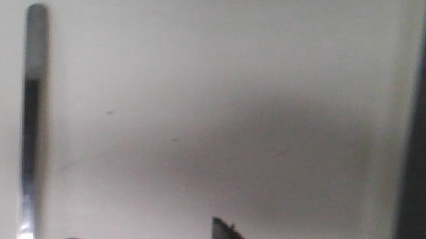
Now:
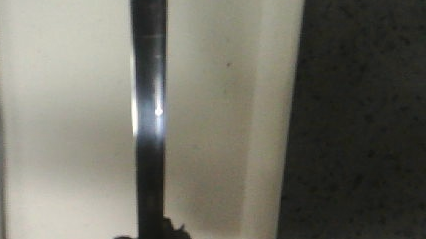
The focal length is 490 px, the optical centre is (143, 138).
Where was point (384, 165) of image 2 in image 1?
out of view
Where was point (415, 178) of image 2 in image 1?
out of view
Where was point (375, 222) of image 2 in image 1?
out of view
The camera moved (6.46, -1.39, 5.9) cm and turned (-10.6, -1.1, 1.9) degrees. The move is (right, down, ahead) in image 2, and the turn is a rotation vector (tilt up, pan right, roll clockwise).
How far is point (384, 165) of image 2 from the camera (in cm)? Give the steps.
Match in image 1: out of view, so can't triangulate
Estimated depth ≈ 15.3 cm
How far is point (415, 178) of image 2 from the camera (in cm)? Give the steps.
Match in image 1: out of view, so can't triangulate
Estimated depth ≈ 15.3 cm
